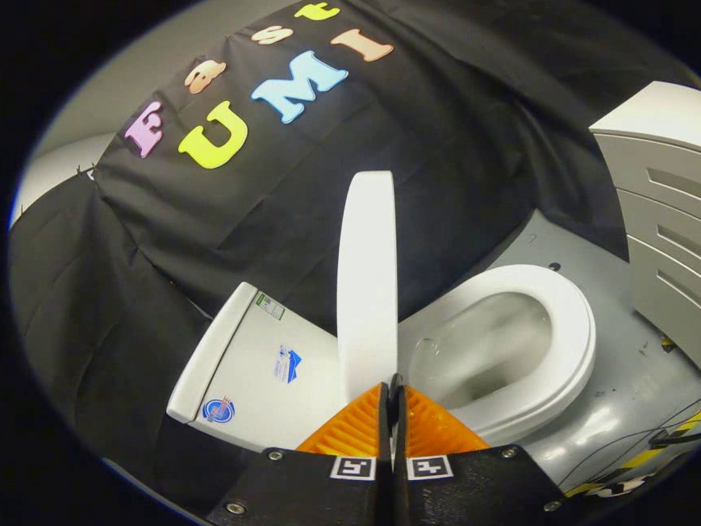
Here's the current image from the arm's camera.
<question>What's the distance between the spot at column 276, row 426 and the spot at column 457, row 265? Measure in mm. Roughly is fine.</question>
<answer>1086 mm</answer>
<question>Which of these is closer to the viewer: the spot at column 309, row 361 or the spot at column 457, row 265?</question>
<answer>the spot at column 309, row 361</answer>
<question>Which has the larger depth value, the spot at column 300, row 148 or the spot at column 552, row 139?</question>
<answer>the spot at column 300, row 148</answer>
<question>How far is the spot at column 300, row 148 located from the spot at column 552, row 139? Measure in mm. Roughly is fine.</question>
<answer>1009 mm</answer>
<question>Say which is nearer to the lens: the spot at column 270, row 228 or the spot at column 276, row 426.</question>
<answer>the spot at column 276, row 426</answer>
